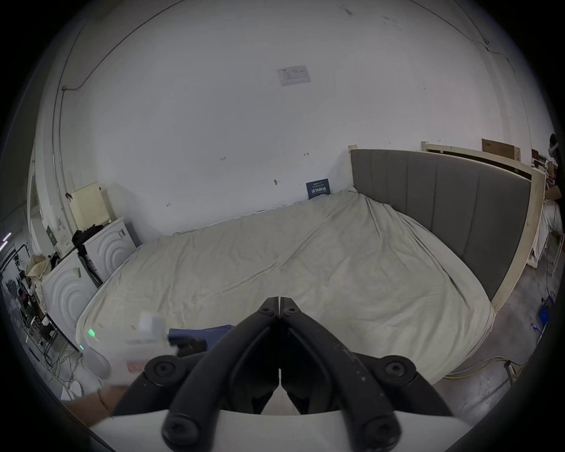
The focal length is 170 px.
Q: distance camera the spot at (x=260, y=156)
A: Its depth is about 1.147 m.
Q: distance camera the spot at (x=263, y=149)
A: Its depth is about 1.127 m.
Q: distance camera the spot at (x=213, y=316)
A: Its depth is about 0.431 m.
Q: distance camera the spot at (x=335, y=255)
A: Its depth is about 0.547 m.
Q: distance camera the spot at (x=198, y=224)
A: Its depth is about 1.340 m.
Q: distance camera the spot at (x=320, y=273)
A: Its depth is about 0.494 m.
